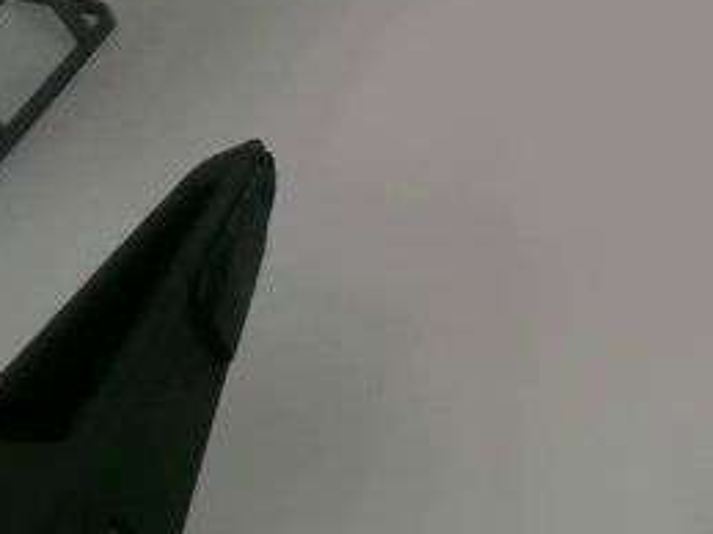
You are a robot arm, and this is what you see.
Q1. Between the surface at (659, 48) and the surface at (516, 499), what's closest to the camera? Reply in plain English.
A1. The nearer one is the surface at (516, 499).

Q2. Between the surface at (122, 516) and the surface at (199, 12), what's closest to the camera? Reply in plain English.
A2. The nearer one is the surface at (122, 516).

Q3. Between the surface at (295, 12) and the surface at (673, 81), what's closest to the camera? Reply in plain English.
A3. The nearer one is the surface at (673, 81).

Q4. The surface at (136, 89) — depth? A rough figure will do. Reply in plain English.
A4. I'd say 49 cm.

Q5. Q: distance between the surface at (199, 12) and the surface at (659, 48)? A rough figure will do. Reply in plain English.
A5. ~25 cm

